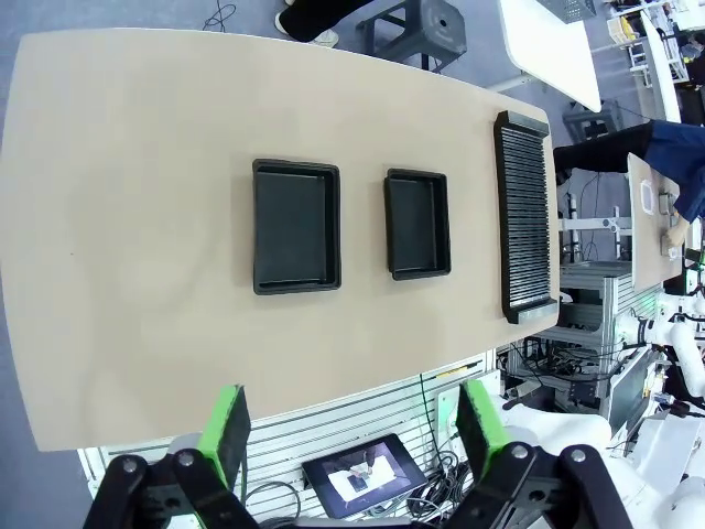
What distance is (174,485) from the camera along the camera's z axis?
0.297 feet

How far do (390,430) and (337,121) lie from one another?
68.6 cm

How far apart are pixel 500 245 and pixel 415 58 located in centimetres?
132.5

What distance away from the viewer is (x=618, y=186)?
3194mm

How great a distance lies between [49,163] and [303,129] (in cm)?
38.3

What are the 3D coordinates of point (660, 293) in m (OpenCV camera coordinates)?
(1.851, 0.142, 1.880)

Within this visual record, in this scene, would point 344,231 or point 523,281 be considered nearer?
point 344,231

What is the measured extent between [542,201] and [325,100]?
60.5 centimetres

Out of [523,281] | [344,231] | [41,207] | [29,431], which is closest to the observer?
[41,207]

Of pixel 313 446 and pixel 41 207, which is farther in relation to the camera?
pixel 313 446

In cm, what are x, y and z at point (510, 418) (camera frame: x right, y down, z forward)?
(37.8, 35.4, 85.5)

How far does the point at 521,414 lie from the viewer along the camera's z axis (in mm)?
855

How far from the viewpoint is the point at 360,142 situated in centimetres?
64.7

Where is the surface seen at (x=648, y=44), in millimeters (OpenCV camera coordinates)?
(2158, -1645, 1962)

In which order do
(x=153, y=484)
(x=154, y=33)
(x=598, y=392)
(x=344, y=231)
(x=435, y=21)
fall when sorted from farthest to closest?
(x=598, y=392)
(x=435, y=21)
(x=344, y=231)
(x=154, y=33)
(x=153, y=484)

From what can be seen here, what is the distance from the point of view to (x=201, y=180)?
516 millimetres

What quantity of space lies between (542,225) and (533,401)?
201.4cm

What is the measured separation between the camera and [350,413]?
32.52 inches

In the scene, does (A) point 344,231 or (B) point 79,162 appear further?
(A) point 344,231

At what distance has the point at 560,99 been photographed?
259.4cm

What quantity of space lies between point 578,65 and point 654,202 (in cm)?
89.8

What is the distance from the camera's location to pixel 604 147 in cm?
189.5

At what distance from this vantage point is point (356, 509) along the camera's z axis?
70.2 cm
